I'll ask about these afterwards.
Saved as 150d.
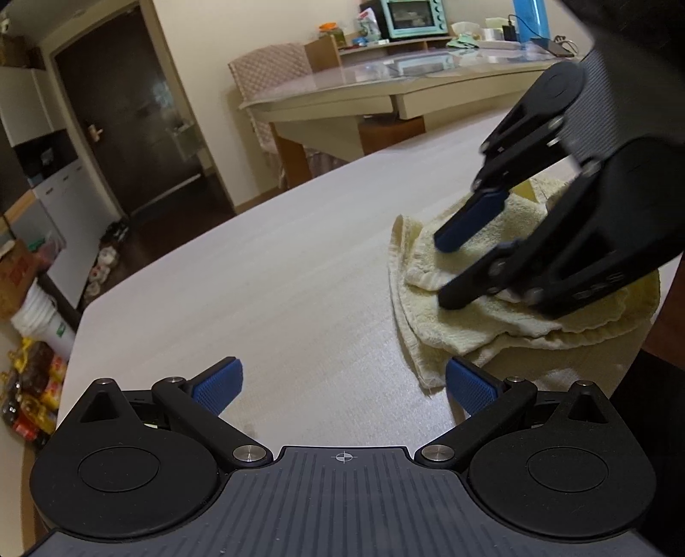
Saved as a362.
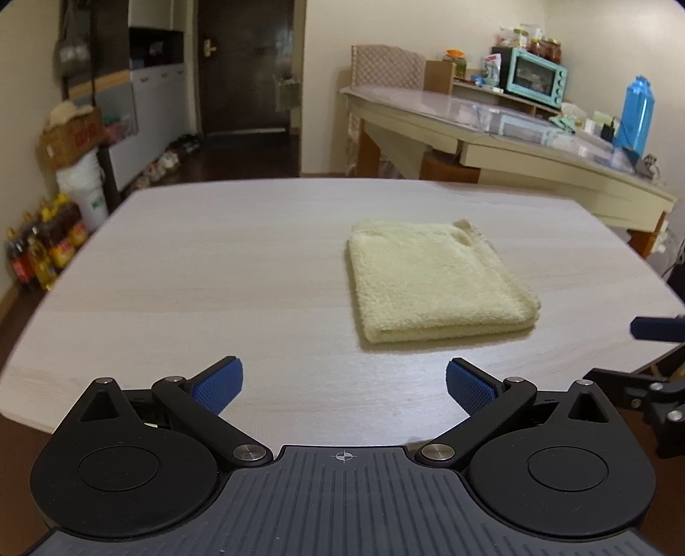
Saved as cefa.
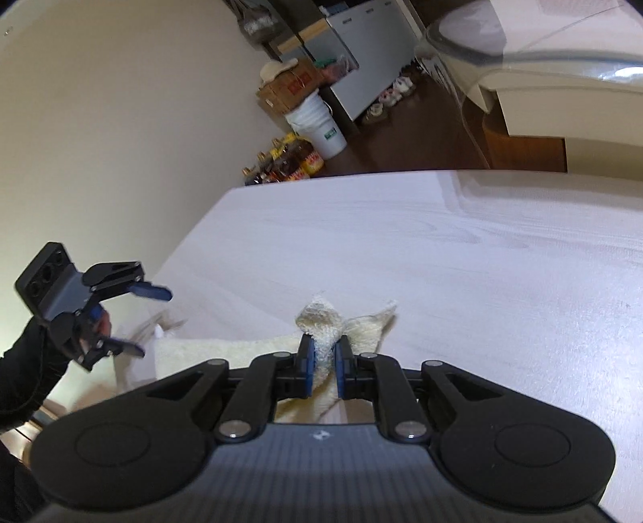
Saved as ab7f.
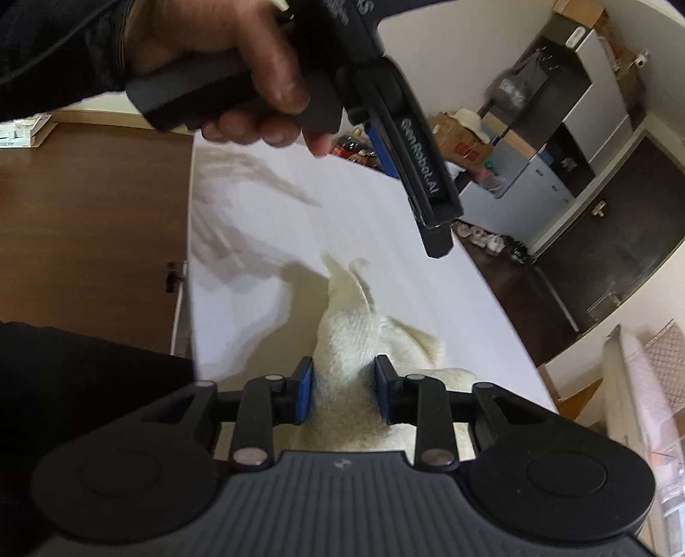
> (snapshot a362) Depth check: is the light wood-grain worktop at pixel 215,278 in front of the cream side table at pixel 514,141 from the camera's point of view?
yes
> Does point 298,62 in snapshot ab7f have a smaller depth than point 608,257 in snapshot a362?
yes
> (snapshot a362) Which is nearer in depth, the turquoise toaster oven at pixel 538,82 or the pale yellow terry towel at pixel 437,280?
the pale yellow terry towel
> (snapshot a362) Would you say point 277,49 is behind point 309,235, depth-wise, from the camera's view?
yes
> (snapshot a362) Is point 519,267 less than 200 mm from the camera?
no
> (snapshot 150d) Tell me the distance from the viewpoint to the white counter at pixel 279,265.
about 276 mm
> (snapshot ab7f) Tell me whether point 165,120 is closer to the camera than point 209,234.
yes
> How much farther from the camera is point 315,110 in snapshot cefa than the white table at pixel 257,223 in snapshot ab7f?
1610 mm
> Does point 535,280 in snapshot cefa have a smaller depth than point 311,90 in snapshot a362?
yes
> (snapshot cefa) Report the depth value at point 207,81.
about 1629 mm
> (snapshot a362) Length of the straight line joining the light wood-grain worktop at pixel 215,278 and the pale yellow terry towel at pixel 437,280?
about 187 mm
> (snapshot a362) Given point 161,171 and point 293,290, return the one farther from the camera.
point 161,171
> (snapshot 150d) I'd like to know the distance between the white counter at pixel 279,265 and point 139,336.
about 151 mm
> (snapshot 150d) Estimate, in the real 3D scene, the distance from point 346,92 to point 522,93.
about 401 mm
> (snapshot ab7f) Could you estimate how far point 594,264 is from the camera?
about 2460 mm
